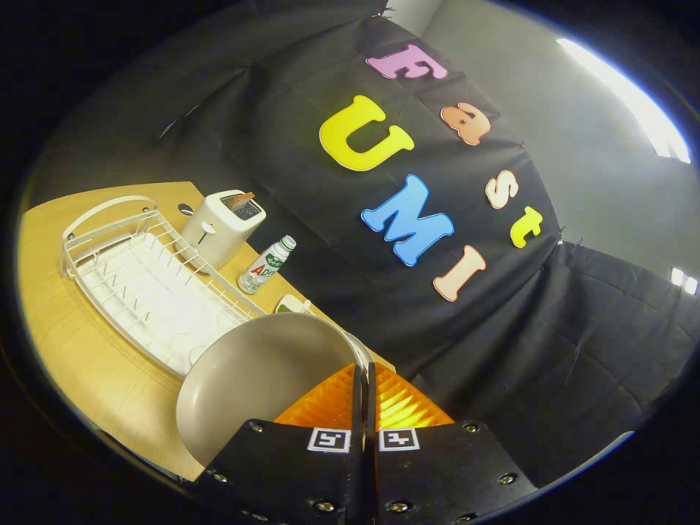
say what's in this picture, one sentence A fisheye view from a gripper shows a pan, a dish rack, a toaster and a bottle on a wooden table, with colorful letters on a black cloth behind.
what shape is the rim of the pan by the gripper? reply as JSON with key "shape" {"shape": "round"}
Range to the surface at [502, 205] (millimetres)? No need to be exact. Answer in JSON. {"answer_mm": 949}
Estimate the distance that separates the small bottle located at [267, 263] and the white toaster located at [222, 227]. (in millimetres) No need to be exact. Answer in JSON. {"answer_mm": 145}
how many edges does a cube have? A cube has 12 edges.
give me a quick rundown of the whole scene A gripper with orange fingers and black-and-white markers is at the bottom of a tilted fisheye view, next to a beige pan. A wooden table on the left holds a white wire dish rack, a white toaster and a white and green bottle. Behind it, black cloth is hung up with colorful letters reading "Fast UMI".
